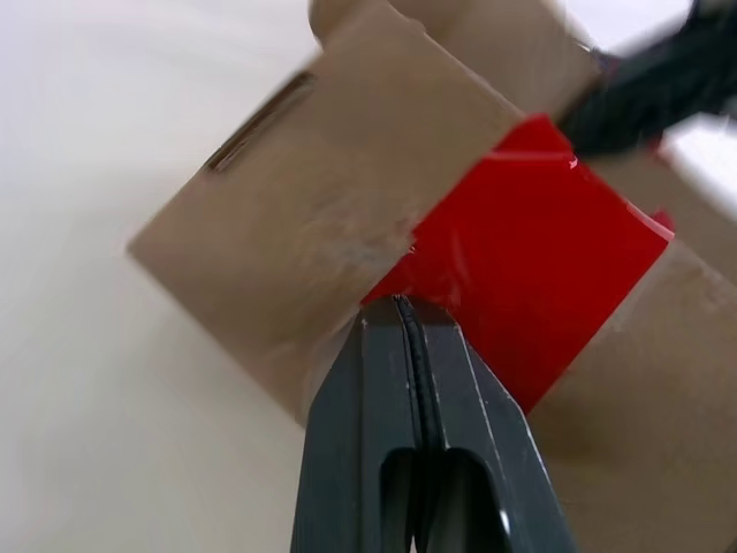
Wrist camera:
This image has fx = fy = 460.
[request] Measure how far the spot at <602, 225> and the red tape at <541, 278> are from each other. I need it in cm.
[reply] It's about 1.9 cm.
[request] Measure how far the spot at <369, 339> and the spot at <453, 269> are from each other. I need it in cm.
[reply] It's about 4.0 cm.
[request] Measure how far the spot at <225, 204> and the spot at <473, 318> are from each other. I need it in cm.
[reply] It's about 6.3 cm.
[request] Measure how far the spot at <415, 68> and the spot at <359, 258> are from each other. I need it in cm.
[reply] It's about 5.1 cm.
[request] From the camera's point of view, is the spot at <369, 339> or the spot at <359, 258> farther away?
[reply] The spot at <359, 258> is the farther one.
